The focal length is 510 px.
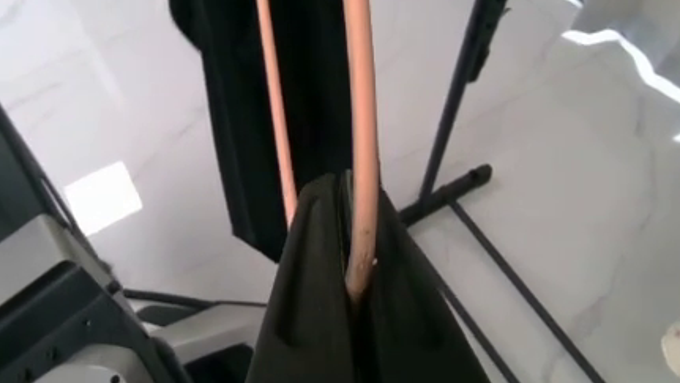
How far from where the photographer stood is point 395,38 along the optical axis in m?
1.450

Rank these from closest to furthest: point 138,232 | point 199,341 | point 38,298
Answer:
point 38,298
point 199,341
point 138,232

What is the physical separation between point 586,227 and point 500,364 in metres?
0.379

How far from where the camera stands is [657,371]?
105.3cm

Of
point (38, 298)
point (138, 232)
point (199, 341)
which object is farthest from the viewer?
point (138, 232)

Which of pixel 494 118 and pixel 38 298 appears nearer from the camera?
pixel 38 298

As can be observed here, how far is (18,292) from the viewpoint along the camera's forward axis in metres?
0.380

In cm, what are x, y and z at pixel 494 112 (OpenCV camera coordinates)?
(38.8, -19.9, 133.5)

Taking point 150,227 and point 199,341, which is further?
point 150,227

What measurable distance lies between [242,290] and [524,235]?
0.648 metres

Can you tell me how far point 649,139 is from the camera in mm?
1275

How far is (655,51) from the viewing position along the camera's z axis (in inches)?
52.75

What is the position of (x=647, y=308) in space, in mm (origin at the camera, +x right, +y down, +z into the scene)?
(641, 245, 1110)

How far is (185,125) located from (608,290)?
106.1 centimetres

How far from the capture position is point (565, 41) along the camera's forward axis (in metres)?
1.414

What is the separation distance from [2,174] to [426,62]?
1.164 meters

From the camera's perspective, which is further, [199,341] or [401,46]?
[401,46]

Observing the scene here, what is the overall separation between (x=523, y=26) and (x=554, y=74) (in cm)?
17.7

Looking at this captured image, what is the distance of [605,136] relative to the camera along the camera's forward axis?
4.225 feet

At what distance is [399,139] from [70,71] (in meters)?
0.943

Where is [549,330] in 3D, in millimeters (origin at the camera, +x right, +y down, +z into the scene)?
(437, 292, 1098)

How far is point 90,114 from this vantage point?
4.338 feet

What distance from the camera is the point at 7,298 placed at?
1.243 feet
